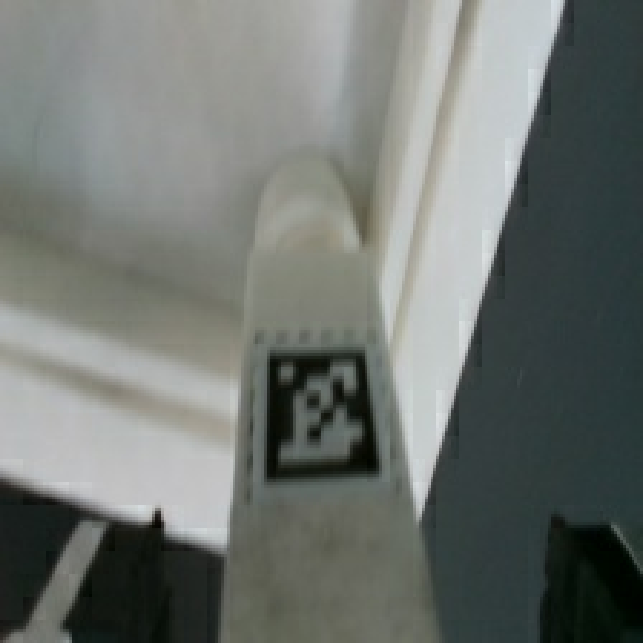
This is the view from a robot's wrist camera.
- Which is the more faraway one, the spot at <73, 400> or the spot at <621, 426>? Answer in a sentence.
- From the camera's viewpoint, the farther of the spot at <73, 400> and the spot at <621, 426> is the spot at <621, 426>.
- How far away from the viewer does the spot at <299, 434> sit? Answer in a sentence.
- Measured from the camera, the spot at <299, 434> is 80 mm away.
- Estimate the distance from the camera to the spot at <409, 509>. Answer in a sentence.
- From the lens, the spot at <409, 509> is about 73 mm away.
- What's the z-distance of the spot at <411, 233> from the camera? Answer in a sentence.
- The z-distance from the camera to the spot at <411, 233> is 127 mm.
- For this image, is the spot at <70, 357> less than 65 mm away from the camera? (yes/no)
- no
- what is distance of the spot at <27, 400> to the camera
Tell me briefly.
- The depth of the spot at <27, 400> is 127 mm.
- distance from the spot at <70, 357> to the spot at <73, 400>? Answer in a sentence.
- The distance of the spot at <70, 357> from the spot at <73, 400> is about 7 mm.
